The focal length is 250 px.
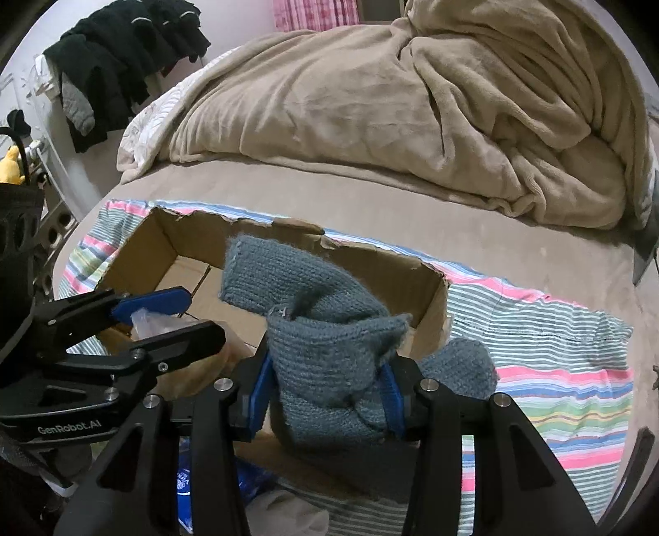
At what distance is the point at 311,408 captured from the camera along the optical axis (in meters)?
0.087

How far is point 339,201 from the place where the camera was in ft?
1.045

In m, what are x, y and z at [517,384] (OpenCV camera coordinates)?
(0.143, 0.084, 0.133)

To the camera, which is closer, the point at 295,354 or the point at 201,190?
the point at 295,354

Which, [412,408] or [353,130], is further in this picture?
[353,130]

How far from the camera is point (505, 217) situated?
0.904 feet

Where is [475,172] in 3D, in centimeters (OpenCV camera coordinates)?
(18.7, -12.2, 25.9)

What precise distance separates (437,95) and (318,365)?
1.073 ft

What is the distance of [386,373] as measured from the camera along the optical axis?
84 mm

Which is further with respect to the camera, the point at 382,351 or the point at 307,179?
the point at 307,179

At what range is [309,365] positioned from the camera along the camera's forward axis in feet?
0.284

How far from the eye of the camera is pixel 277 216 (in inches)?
12.29

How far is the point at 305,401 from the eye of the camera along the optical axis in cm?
8.8

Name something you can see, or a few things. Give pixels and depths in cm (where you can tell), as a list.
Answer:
- grey knitted sock (313, 330): 9.0 cm
- striped cloth (556, 371)

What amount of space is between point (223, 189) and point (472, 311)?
1.260 ft

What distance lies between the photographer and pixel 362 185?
0.334 metres

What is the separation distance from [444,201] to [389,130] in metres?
0.117

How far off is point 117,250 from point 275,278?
1.272 feet
